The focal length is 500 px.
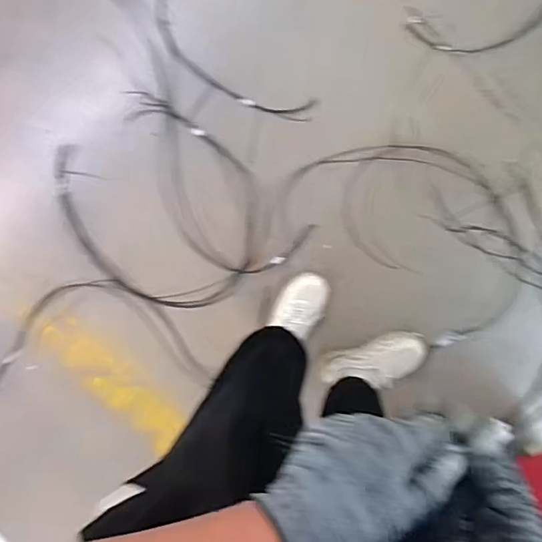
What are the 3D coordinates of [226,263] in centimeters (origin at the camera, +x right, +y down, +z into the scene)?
(-10.5, -1.8, 119.4)

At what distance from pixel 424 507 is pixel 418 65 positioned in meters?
0.97

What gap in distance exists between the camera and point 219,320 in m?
1.20

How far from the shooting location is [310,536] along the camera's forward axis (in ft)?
0.94

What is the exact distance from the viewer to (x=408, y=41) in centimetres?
104.6

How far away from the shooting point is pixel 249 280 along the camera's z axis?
1177mm

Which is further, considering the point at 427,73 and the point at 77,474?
the point at 77,474

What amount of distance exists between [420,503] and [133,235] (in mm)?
1021

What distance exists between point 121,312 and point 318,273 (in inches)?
19.22

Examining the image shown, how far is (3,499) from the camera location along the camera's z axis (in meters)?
1.26

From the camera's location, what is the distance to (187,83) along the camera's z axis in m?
1.14

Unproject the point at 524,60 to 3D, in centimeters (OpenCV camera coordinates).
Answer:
(51.7, -43.0, 102.8)

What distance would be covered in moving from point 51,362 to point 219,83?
79.5 centimetres

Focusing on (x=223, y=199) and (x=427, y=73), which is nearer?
(x=427, y=73)

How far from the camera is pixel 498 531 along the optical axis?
11.99 inches

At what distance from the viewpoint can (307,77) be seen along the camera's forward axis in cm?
109.8

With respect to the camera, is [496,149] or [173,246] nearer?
[496,149]

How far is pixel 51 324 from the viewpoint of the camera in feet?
4.12

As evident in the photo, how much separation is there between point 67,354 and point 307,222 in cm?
67.6

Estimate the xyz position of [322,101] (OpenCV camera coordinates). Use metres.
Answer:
(0.114, -0.372, 1.108)

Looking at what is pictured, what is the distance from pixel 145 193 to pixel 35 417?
0.63m
